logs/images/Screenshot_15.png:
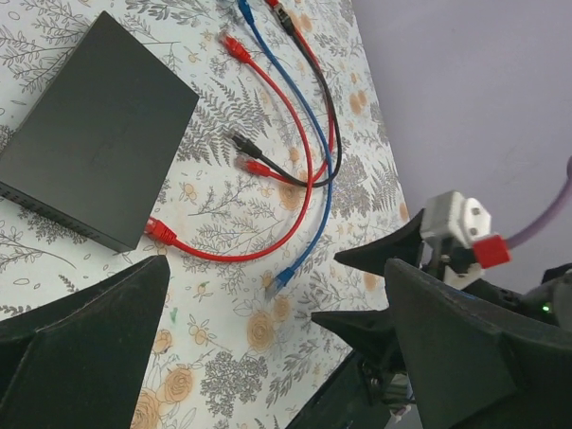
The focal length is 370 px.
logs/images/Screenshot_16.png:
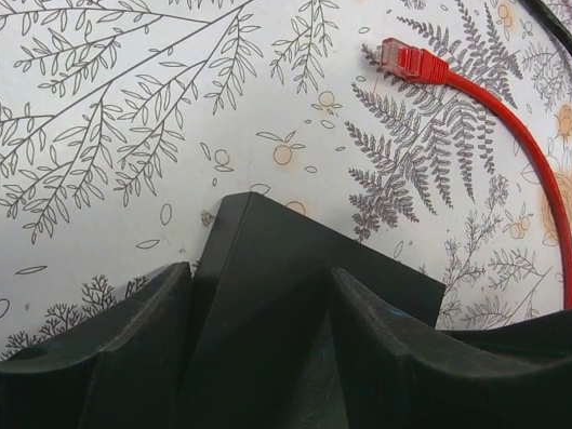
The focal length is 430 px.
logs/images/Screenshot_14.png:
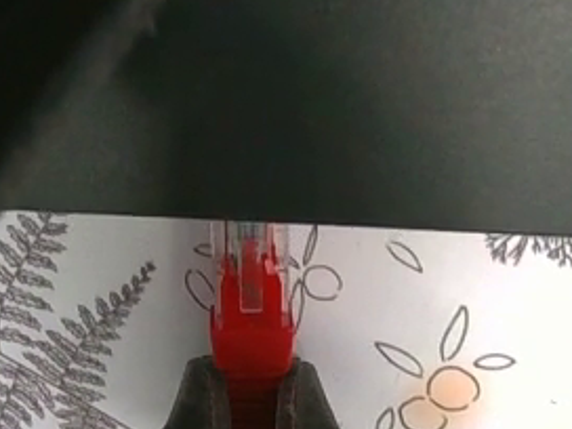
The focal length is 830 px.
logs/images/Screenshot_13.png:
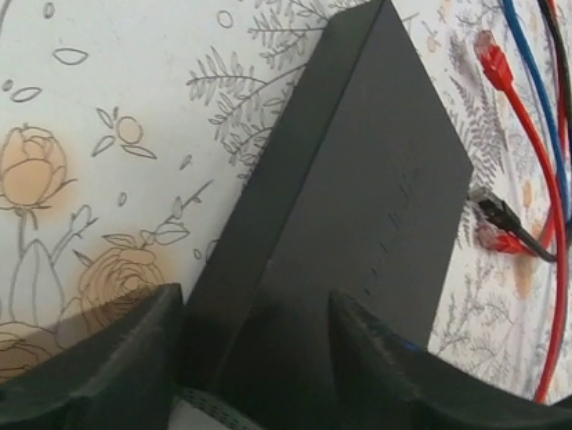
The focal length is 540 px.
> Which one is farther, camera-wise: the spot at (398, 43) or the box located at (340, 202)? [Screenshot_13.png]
The spot at (398, 43)
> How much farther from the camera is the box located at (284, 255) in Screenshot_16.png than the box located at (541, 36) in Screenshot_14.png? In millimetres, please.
41 mm
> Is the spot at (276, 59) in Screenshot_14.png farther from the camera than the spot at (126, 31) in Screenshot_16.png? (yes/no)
No
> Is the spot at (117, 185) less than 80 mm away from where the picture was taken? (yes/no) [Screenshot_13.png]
No
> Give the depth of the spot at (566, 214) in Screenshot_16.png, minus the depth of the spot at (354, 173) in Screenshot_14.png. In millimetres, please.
159 mm
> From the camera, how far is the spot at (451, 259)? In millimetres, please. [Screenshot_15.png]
258 mm
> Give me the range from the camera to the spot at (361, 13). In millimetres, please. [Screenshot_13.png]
203 mm
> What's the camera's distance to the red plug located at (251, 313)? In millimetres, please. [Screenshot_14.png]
128 mm
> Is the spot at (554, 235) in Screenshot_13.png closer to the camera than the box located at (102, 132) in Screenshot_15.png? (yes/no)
No
